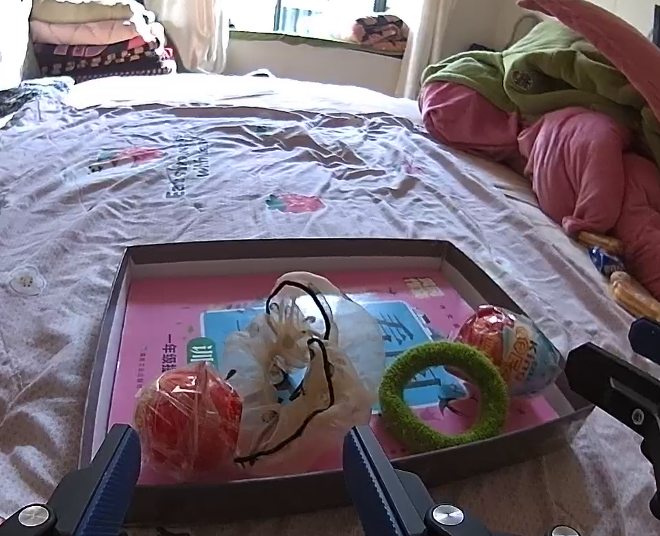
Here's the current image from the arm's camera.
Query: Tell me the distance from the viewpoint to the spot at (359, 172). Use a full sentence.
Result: Seen from the camera, the spot at (359, 172) lies at a depth of 64.1 cm.
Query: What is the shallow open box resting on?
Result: A bed with a patterned sheet
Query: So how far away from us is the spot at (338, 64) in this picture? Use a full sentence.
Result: The distance from the camera to the spot at (338, 64) is 276.0 cm.
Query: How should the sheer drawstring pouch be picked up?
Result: Gently pinch its gathered fabric
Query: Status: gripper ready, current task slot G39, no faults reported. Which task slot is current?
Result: G39
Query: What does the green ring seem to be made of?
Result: Fuzzy, moss-like artificial grass
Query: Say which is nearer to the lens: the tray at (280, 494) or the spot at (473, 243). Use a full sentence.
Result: Weighing the tray at (280, 494) against the spot at (473, 243) for camera distance, the nearer is the tray at (280, 494).
